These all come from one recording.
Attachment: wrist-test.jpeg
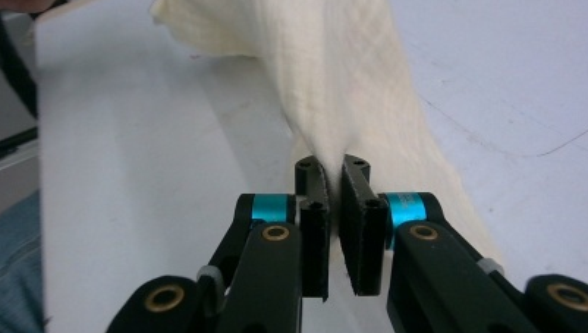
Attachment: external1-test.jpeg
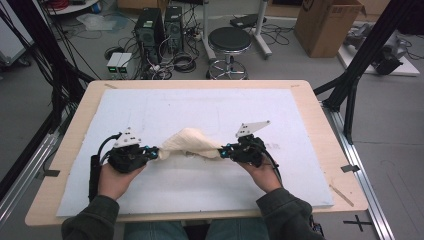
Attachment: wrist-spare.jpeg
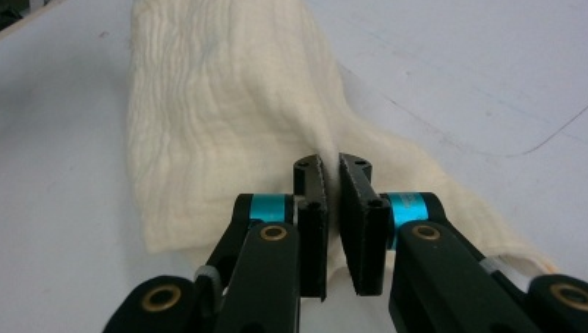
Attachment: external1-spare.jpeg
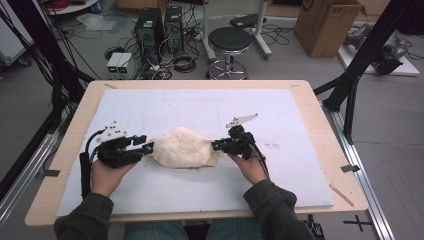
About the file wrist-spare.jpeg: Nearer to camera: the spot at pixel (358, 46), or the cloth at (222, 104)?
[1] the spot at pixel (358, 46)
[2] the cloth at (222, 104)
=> 2
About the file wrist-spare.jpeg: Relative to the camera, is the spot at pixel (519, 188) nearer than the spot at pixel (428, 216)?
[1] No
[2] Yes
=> 1
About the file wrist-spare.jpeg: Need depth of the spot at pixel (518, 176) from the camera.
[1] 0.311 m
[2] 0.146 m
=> 2
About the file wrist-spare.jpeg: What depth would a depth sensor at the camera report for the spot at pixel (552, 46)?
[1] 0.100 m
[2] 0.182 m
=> 2
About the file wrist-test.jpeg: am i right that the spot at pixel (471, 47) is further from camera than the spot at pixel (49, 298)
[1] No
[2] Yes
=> 2
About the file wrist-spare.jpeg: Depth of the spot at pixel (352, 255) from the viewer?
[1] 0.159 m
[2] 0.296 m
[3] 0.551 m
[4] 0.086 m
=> 4
